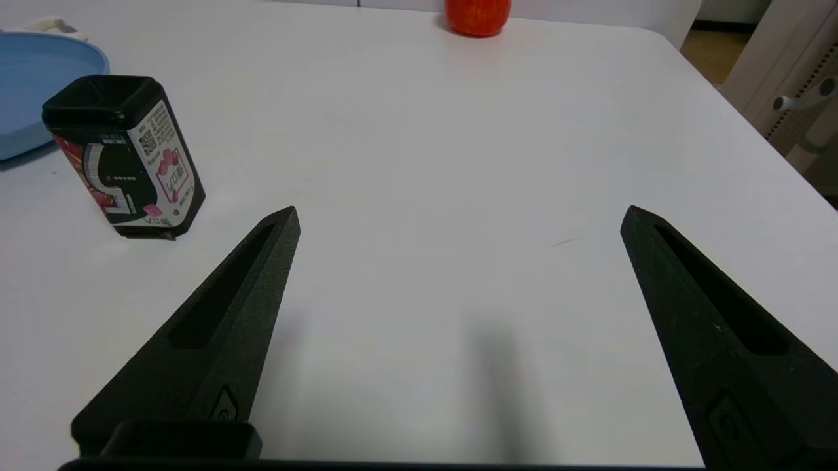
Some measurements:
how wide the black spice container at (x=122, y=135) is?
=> My estimate is 2.1 inches.
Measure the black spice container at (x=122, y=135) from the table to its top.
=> I'd say 3.2 inches.
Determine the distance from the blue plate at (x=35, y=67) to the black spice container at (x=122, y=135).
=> It comes to 11.0 inches.
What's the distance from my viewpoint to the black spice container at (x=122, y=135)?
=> Roughly 7.8 inches.
